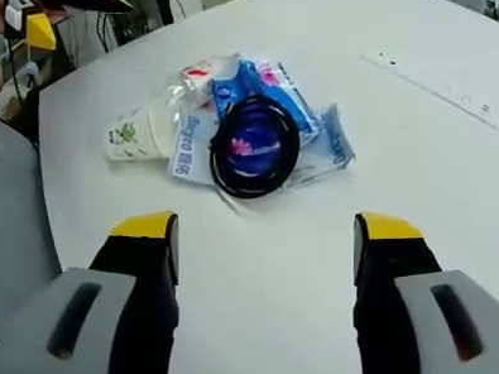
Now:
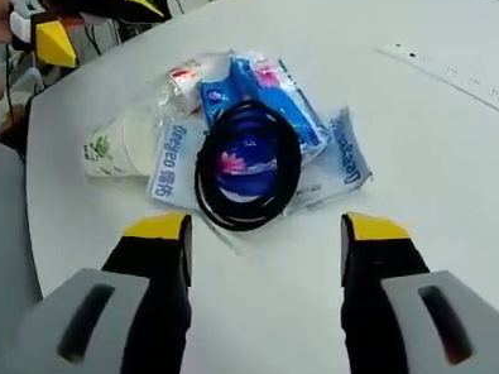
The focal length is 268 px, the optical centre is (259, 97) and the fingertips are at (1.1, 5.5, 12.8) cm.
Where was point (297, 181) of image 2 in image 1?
[295, 161]
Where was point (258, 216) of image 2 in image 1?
[262, 188]
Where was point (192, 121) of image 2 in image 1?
[204, 113]
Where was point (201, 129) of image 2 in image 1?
[212, 120]
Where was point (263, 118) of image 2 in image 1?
[268, 110]
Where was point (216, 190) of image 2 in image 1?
[228, 168]
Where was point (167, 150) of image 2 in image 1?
[184, 136]
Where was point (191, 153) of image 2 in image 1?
[204, 139]
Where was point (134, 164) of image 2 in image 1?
[158, 147]
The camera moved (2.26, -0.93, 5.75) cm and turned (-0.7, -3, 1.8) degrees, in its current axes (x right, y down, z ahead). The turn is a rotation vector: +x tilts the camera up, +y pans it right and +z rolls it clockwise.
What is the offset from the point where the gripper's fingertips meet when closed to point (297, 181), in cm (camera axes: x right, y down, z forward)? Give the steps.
Match in image 1: (295, 161)
Lens distortion: too large to triangulate
Depth by eye ≈ 19.6 cm
Right of the camera ≈ 2.9 cm
Down from the camera ≈ 6.4 cm
From the fingertips = (right, down, depth) - fingertips = (2.9, 6.4, 19.6) - (1.1, 5.5, 12.8) = (1.8, 0.9, 6.8) cm
Would closing now pinch that exact spot? no
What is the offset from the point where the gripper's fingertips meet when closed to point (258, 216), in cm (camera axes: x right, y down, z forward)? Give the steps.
Match in image 1: (262, 188)
Lens distortion: too large to triangulate
Depth by eye ≈ 19.7 cm
Right of the camera ≈ -0.1 cm
Down from the camera ≈ 9.4 cm
From the fingertips = (right, down, depth) - fingertips = (-0.1, 9.4, 19.7) - (1.1, 5.5, 12.8) = (-1.2, 3.9, 6.9) cm
Would closing now pinch that exact spot? no
